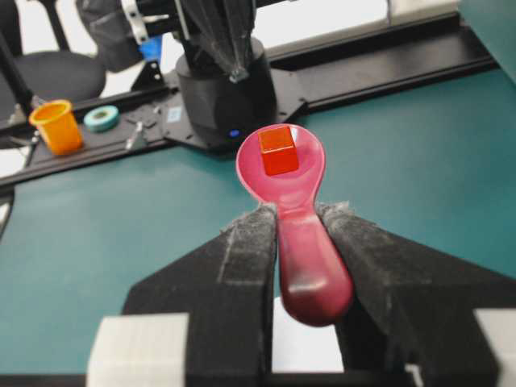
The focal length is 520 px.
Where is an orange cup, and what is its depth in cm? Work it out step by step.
Pixel: (52, 118)
Endpoints: (40, 133), (76, 122)
Apparent size = √((76 - 40)² + (133 - 122)²) = 38 px
Physical size ≈ 5.0 cm
Depth = focal length · physical size / apparent size = 520 · 5.0 / 38 = 68.4 cm
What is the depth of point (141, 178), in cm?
65.3
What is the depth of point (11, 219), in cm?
63.6
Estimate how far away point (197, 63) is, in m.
0.65
